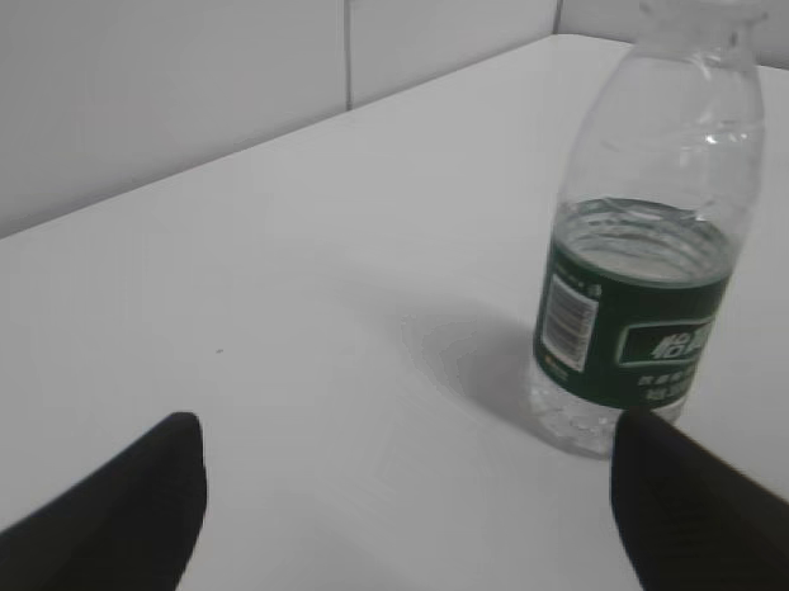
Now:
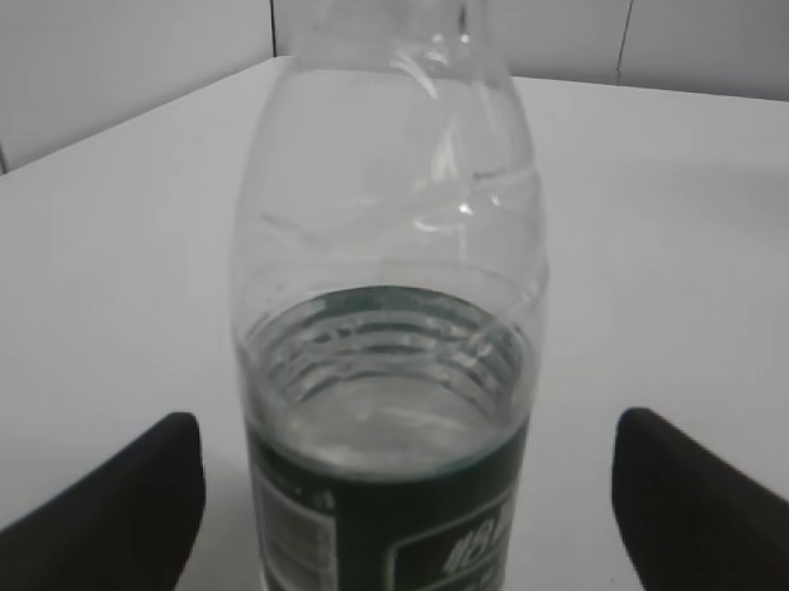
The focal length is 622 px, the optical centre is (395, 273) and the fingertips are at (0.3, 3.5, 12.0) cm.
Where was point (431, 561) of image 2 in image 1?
[647, 346]
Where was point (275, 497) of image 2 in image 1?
[564, 290]
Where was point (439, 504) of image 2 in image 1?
[662, 307]
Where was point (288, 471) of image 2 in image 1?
[577, 272]
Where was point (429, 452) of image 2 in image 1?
[661, 275]
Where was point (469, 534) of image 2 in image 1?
[673, 336]
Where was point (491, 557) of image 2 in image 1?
[682, 363]
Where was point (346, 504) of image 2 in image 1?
[608, 293]
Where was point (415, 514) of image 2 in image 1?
[645, 310]
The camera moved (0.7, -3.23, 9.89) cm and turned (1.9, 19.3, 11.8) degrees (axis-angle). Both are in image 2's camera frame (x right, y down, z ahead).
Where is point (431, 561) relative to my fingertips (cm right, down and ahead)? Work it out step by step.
In image 1: (647, 346)
Lens distortion: small
With the camera's turn undone = (647, 346) rotated by (-1.9, -19.3, -11.8) degrees = (437, 332)
Parallax in y = 332 − 561 = -229 px
Pixels from centre = 332 − 273 = 59 px
Depth = (focal length × move down − pixels from centre × move ahead) ÷ parallax = (622 × (-3.23) − 59 × 9.89) ÷ (-229) = (-2009.06 − 583.51) ÷ (-229) = -2592.57 ÷ (-229) = 11.3 cm
Right of the camera = (x − centre x) × depth ÷ focal length = (431 − 395) × 11.3 ÷ 622 = 0.7 cm
Down from the camera = (y − centre y) × depth ÷ focal length = (561 − 273) × 11.3 ÷ 622 = 5.2 cm
Offset = (right, down, depth) − fingertips = (0.7, 5.2, 11.3) − (0.3, 3.5, 12.0) = (0.4, 1.7, -0.7) cm
Between the fingers? maybe
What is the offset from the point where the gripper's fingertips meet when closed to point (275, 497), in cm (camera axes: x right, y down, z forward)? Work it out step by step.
In image 1: (564, 290)
Lens distortion: small
With the camera's turn undone = (564, 290) rotated by (-1.9, -19.3, -11.8) degrees = (354, 297)
Parallax in y = 297 − 497 = -200 px
Pixels from centre = 297 − 273 = 24 px
Depth = (focal length × move down − pixels from centre × move ahead) ÷ parallax = (622 × (-3.23) − 24 × 9.89) ÷ (-200) = (-2009.06 − 237.36) ÷ (-200) = -2246.42 ÷ (-200) = 11.2 cm
Right of the camera = (x − centre x) × depth ÷ focal length = (275 − 395) × 11.2 ÷ 622 = -2.2 cm
Down from the camera = (y − centre y) × depth ÷ focal length = (497 − 273) × 11.2 ÷ 622 = 4.0 cm
Offset = (right, down, depth) − fingertips = (-2.2, 4.0, 11.2) − (0.3, 3.5, 12.0) = (-2.5, 0.5, -0.8) cm
Between the fingers? maybe
